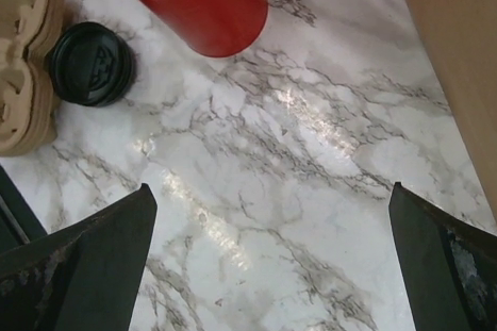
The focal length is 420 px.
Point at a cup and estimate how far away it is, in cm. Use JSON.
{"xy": [213, 3], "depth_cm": 37.0}
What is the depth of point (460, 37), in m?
0.287
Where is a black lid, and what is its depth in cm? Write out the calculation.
Pixel: (92, 67)
Edge pixels: (74, 102), (110, 30)
Size in pixels = √((110 - 74)² + (102 - 30)²) = 80 px
Real size ≈ 9.0 cm
Distance from the camera = focal length · real size / size in pixels = 420 · 9.0 / 80 = 47.2 cm
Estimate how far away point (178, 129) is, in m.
0.461
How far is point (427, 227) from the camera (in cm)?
11.1
